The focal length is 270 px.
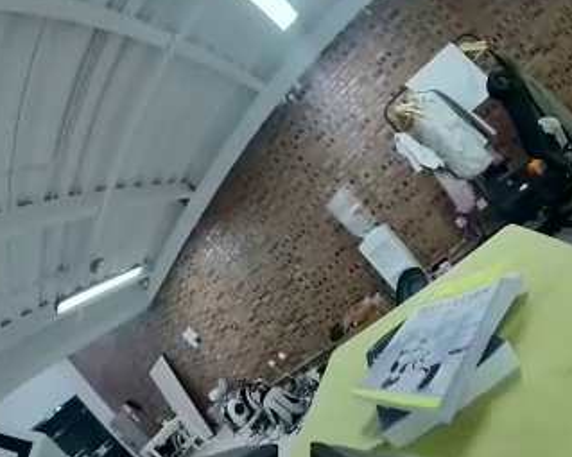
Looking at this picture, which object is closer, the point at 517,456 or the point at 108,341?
the point at 517,456

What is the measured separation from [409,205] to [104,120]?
2701 millimetres

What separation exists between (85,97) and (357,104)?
2253 mm

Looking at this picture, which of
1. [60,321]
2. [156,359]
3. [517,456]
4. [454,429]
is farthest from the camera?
[156,359]

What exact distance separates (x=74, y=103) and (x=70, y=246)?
1576 mm

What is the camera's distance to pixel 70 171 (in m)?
2.00

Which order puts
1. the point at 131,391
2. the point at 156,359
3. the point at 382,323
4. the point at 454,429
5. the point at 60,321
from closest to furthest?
the point at 454,429 → the point at 382,323 → the point at 60,321 → the point at 156,359 → the point at 131,391

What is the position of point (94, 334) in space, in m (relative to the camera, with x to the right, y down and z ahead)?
(-2.678, 1.278, 3.092)

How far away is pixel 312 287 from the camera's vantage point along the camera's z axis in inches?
120.59

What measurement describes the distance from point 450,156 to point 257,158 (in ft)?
6.38

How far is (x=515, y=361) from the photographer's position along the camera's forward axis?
0.22 m

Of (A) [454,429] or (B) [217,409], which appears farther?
(B) [217,409]

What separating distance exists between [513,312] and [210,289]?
12.248ft

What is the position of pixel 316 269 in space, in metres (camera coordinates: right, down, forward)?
(0.342, 0.451, 3.020)

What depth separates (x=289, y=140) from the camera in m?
2.96

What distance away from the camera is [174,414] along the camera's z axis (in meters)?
4.50

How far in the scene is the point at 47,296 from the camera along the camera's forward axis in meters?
2.56

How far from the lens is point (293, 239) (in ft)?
10.14

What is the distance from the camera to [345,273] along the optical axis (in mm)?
2884

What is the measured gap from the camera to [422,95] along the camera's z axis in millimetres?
1944

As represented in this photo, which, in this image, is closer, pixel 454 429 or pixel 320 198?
pixel 454 429

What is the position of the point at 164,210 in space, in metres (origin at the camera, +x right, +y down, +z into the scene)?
(-1.609, -0.294, 3.561)

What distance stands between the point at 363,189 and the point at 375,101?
84.9cm
